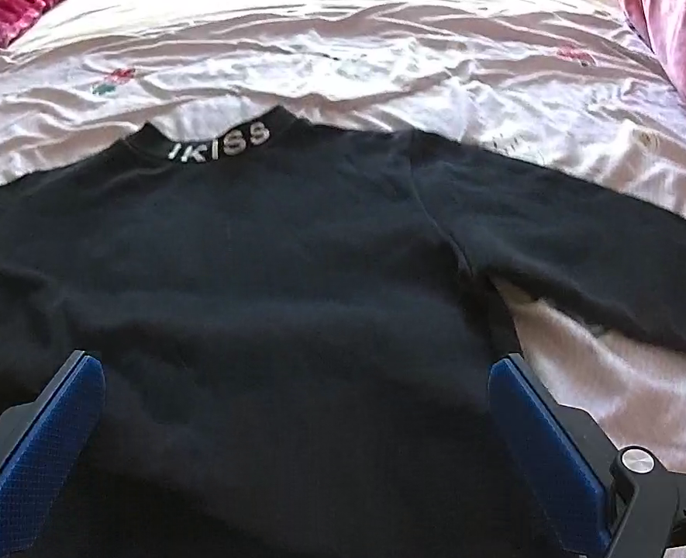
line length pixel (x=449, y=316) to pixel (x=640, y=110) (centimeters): 36.9
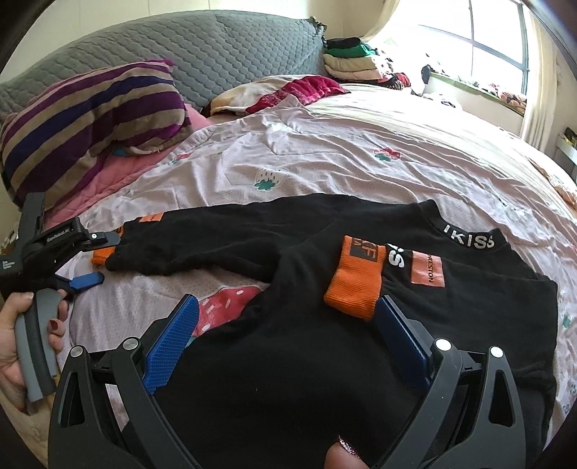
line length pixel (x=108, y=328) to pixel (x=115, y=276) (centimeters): 7.9
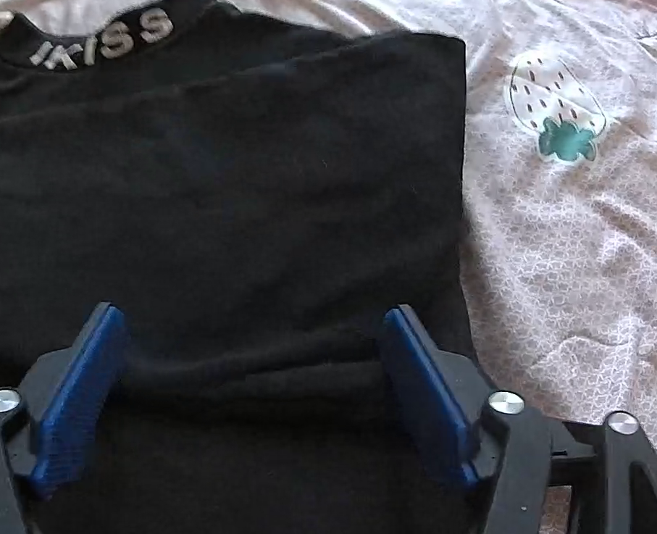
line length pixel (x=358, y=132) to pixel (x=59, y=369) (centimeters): 13.6
